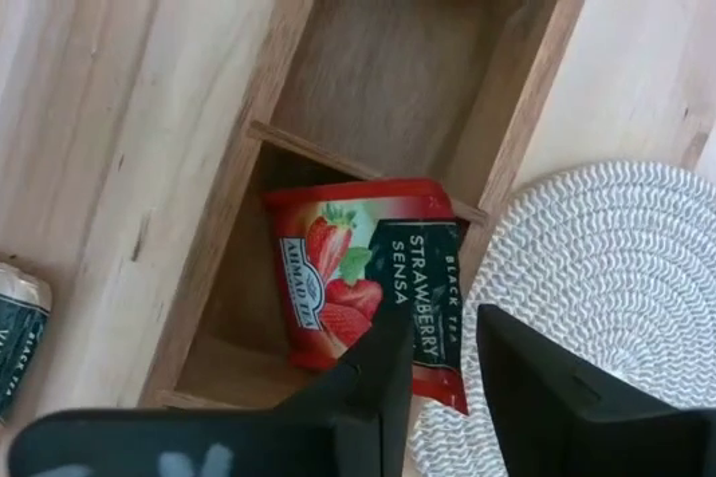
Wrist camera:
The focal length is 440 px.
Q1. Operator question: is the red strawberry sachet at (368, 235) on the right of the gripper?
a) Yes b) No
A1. b

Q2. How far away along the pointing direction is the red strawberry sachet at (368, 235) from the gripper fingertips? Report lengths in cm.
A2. 1.6 cm

